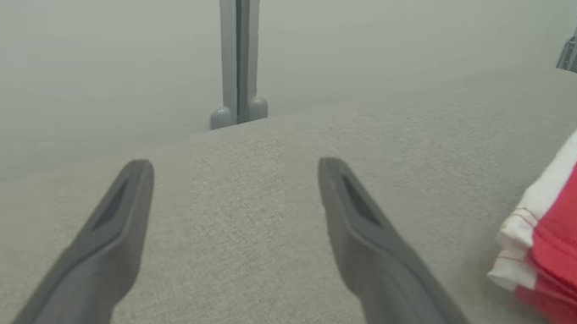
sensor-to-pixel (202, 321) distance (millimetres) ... 217
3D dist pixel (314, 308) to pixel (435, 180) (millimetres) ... 157
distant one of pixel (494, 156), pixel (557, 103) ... pixel (557, 103)
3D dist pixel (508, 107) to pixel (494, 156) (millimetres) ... 125
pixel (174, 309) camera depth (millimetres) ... 221
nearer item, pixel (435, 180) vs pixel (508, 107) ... pixel (435, 180)
